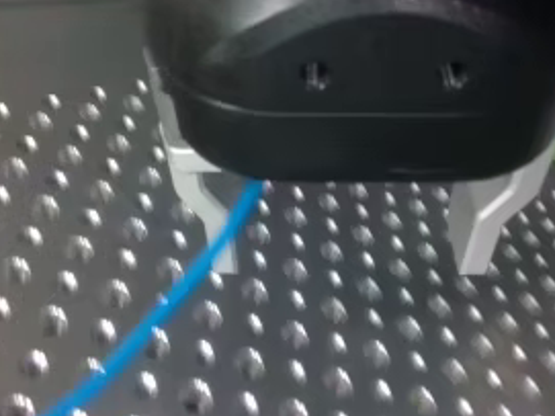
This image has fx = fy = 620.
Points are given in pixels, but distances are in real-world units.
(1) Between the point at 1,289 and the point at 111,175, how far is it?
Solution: 2.4 inches
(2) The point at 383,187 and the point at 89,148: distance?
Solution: 4.9 inches
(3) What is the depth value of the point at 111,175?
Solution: 8.8 inches
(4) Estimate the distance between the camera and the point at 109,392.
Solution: 6.4 inches
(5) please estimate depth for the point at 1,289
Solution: 7.0 inches
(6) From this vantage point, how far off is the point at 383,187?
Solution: 10.8 inches
